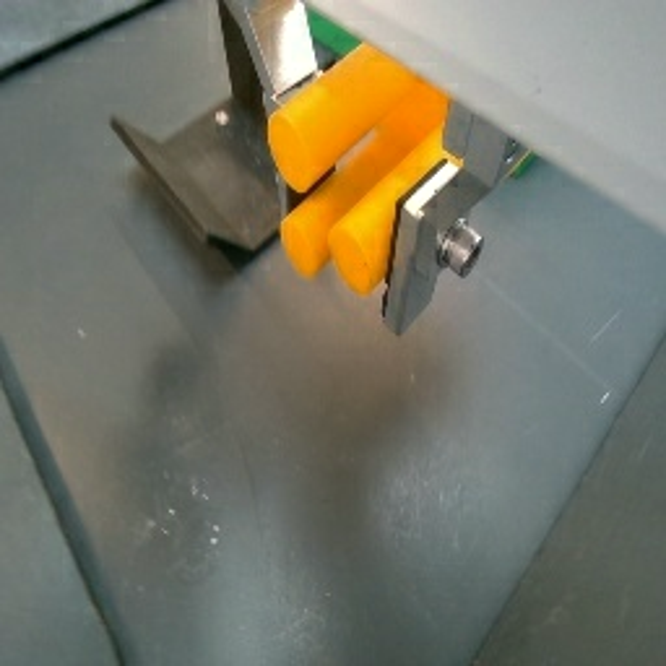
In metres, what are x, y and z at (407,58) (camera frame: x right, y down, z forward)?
(0.015, -0.039, 0.077)

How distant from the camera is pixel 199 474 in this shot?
21.0cm

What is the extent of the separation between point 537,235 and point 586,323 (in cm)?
5.8

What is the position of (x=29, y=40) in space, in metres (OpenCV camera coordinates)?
(-0.273, -0.205, 0.373)

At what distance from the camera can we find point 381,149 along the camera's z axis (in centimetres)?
13.5

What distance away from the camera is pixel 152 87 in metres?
0.363

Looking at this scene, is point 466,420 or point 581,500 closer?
point 581,500

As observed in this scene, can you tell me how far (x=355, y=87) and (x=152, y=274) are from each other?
0.192 metres

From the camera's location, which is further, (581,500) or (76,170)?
(76,170)

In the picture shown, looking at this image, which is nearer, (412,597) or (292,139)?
(292,139)

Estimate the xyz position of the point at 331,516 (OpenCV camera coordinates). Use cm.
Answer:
(0.3, 6.7, 20.1)

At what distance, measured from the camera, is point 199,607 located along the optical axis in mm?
184

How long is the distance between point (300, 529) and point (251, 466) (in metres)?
0.036

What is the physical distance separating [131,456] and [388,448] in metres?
0.137

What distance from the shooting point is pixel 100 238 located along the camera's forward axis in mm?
284

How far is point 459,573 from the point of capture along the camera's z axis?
0.618 feet

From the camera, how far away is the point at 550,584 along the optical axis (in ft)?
0.560

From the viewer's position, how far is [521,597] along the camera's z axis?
6.85 inches

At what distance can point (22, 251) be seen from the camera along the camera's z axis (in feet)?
0.919

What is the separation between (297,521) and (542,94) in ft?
0.573

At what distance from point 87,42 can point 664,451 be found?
1.682 feet

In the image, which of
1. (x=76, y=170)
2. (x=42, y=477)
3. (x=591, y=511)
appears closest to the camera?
(x=591, y=511)

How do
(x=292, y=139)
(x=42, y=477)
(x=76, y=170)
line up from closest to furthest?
1. (x=292, y=139)
2. (x=42, y=477)
3. (x=76, y=170)
